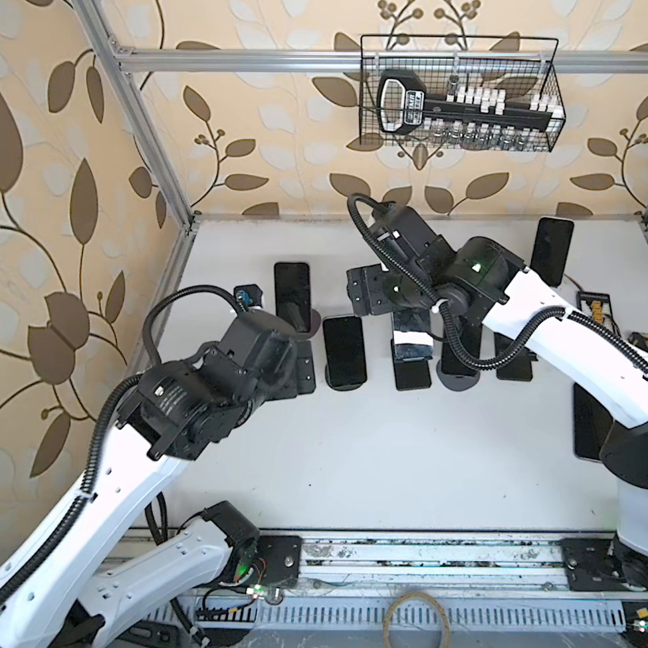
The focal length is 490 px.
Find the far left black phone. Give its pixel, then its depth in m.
(292, 288), 0.973 m
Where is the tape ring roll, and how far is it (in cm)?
(444, 620), 70.3 cm
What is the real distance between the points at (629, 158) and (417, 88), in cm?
58.6
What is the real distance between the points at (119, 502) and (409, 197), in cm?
93.8
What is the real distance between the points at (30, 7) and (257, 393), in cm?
72.1
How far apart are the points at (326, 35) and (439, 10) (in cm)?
21.4
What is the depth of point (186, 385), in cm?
44.6
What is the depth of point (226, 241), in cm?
120.4
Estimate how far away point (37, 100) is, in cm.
76.4
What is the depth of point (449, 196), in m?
1.222
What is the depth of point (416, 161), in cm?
114.4
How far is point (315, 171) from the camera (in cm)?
116.1
